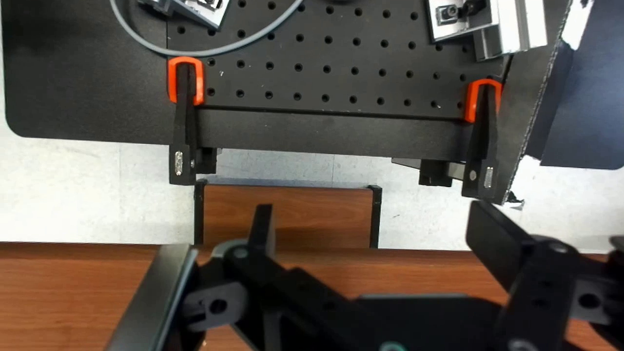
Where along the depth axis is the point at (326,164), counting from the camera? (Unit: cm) 112.6
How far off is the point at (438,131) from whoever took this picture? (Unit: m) 0.358
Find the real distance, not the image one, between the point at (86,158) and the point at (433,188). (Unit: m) 1.063
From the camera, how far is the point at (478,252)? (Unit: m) 0.152
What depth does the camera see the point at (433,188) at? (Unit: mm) 1185
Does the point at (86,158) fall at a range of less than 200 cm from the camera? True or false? true
